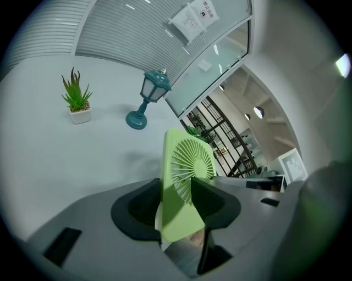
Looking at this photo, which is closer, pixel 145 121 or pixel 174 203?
pixel 174 203

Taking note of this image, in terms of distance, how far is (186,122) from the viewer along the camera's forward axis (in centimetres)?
222.3

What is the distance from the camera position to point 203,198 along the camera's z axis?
0.071 meters

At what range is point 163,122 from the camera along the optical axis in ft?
1.233

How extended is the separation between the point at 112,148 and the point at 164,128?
22.3 cm

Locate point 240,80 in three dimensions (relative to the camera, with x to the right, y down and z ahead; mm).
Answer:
(3555, -3157, 3242)

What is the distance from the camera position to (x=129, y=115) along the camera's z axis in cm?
24.6

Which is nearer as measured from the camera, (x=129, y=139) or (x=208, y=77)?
(x=129, y=139)

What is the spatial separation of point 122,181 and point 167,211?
5.15 inches

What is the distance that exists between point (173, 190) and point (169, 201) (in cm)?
1.4

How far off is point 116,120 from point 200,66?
2139mm

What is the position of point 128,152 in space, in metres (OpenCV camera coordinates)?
(-0.123, 0.037, 0.201)

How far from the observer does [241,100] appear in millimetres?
3942

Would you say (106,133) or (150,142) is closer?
(106,133)

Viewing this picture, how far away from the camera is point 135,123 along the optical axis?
24.6 cm

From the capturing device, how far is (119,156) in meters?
0.181

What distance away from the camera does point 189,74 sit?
65.09 inches
